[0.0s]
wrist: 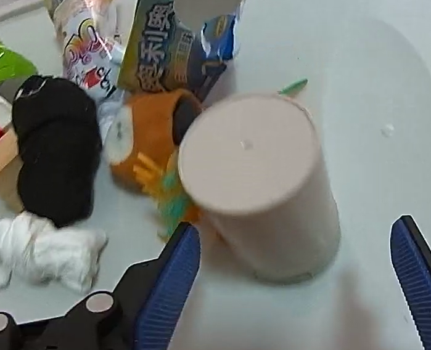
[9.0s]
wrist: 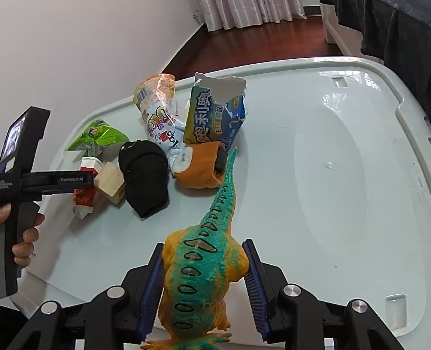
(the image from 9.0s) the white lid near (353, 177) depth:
18.8 centimeters
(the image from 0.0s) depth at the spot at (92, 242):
19.0 centimeters
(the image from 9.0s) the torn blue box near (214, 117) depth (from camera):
21.9 centimeters
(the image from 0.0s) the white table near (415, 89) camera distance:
19.3 centimeters
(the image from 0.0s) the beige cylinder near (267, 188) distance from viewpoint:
10.8 centimeters
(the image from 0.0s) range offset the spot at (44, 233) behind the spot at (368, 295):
3.5 centimeters
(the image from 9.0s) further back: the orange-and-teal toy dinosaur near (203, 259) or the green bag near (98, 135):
the green bag
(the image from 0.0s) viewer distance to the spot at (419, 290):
8.2 centimeters
